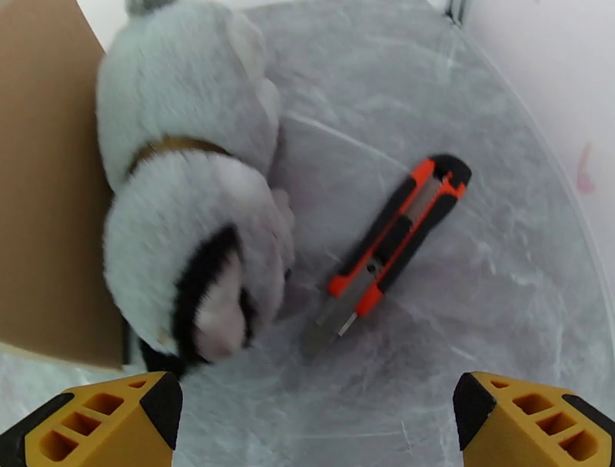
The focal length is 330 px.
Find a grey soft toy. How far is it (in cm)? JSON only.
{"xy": [199, 255], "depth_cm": 12.2}
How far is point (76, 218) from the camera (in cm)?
15.7
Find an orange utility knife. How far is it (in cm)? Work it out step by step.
Pixel: (421, 201)
Endpoints: (361, 241), (401, 272)
Apparent size = sqrt((401 - 361)**2 + (272 - 241)**2) = 51 px
Actual size ~ 3.3 cm
Depth = focal length * actual size / apparent size = 330 * 3.3 / 51 = 21.4 cm
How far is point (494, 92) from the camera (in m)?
0.291
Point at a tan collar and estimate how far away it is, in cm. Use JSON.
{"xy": [169, 143], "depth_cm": 14.4}
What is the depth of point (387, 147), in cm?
25.8
